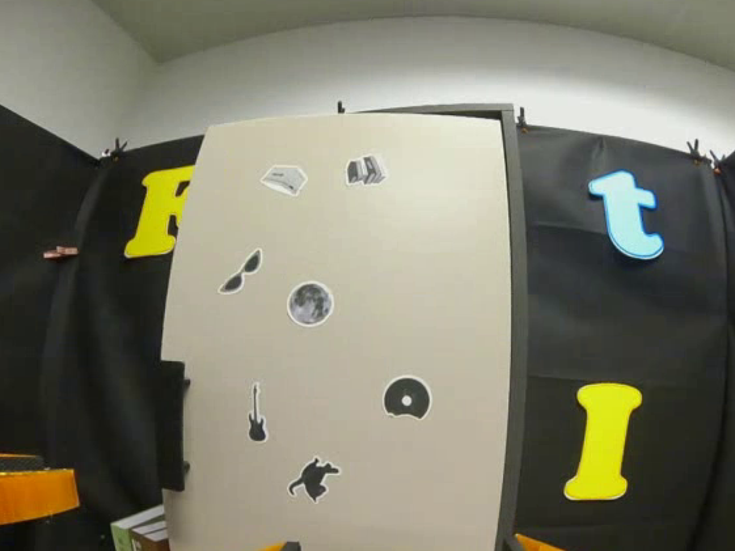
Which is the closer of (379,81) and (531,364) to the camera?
(531,364)

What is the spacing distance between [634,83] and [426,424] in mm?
1455

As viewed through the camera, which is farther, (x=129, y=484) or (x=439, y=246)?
(x=129, y=484)

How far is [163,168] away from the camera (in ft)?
3.82

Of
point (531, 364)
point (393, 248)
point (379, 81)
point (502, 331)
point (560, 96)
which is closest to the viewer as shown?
point (502, 331)

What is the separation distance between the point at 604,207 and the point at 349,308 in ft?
2.68

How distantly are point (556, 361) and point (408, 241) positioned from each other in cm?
60.2

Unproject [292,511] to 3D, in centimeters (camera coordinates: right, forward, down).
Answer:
(-8.2, 36.0, 26.8)

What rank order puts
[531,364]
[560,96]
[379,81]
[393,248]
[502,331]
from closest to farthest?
[502,331] < [393,248] < [531,364] < [560,96] < [379,81]

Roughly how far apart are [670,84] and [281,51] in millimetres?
1428

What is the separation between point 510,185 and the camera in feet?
1.42

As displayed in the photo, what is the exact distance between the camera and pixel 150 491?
2.799 ft

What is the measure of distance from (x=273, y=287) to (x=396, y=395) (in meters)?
0.18

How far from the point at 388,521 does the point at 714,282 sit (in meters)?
1.03

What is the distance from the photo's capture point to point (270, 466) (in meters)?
0.38

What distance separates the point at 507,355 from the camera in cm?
36.9

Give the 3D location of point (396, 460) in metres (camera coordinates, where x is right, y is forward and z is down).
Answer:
(0.026, 0.362, 0.198)

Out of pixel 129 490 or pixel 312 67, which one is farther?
pixel 312 67

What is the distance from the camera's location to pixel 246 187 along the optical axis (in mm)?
479

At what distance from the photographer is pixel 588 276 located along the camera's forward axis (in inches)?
34.46

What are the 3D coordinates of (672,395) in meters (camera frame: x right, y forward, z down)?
(0.719, 0.756, 0.283)

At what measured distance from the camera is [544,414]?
80.4 cm

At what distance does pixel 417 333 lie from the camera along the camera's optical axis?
398 millimetres
